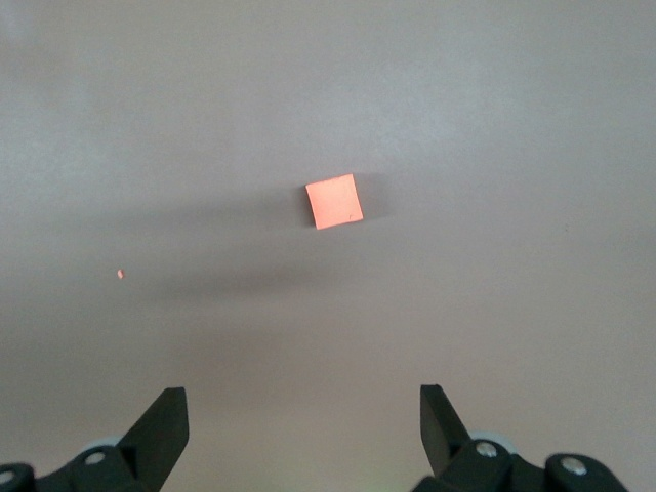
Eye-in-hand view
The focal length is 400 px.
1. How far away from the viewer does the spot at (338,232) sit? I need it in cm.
58.7
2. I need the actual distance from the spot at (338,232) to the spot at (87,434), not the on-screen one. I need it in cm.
55.4
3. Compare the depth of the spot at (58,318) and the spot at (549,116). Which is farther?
spot at (58,318)
